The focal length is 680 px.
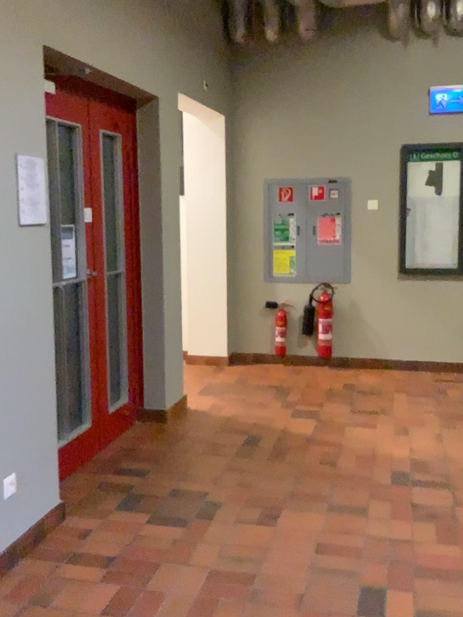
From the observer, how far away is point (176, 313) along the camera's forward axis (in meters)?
4.73

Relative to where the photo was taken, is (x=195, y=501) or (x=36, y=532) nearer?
(x=36, y=532)

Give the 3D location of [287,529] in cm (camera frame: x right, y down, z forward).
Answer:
(25, 100, 311)

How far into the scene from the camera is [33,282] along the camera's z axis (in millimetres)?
2997

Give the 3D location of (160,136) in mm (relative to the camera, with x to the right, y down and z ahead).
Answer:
(-469, -1136, 4427)

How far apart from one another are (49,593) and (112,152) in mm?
2641

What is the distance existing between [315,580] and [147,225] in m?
2.58

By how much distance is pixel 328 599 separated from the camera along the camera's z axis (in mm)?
2573

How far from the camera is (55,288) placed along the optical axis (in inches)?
146

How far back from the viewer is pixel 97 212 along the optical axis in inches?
162

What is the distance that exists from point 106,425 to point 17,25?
241cm

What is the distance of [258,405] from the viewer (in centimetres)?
500

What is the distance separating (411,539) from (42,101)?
2.60 meters

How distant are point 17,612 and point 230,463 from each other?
63.6 inches

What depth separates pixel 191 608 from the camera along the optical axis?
253 cm

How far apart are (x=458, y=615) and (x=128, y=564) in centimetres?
128

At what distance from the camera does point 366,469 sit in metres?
3.79

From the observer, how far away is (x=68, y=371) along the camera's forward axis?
3.88 meters

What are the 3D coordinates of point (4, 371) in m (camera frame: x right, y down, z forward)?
(-0.92, 0.25, 2.78)
